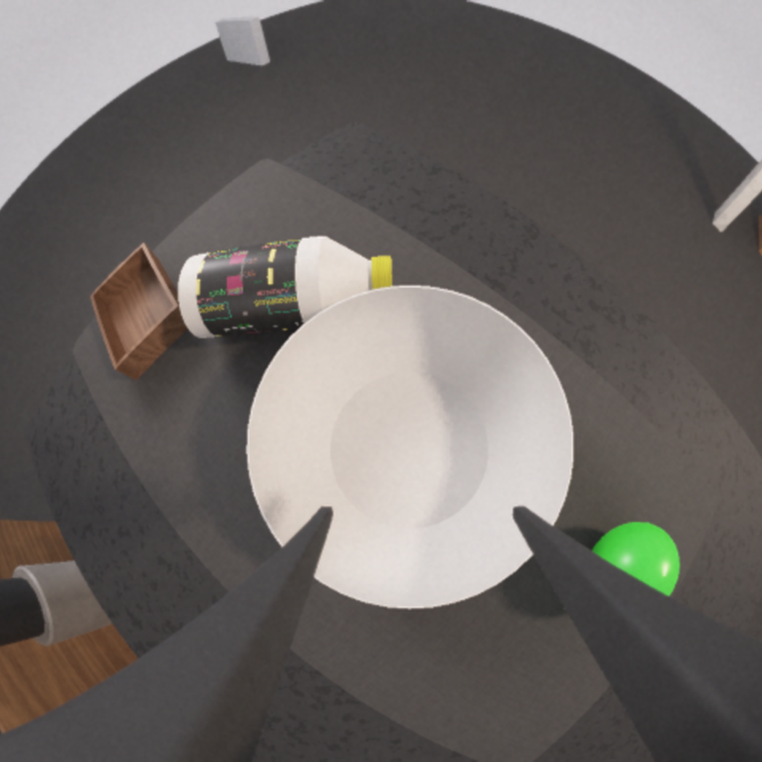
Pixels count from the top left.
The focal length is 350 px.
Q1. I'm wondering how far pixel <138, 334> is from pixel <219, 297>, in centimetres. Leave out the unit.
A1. 13.2

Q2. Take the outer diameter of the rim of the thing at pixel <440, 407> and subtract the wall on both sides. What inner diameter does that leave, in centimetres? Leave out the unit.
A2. 17.4

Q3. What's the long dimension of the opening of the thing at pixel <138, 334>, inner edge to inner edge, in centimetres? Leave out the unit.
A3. 10.0

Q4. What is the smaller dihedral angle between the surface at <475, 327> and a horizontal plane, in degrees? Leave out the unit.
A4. 68

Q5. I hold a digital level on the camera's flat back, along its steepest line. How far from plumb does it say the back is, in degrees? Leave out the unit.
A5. 73

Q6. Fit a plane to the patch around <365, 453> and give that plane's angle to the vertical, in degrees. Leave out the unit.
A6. 90

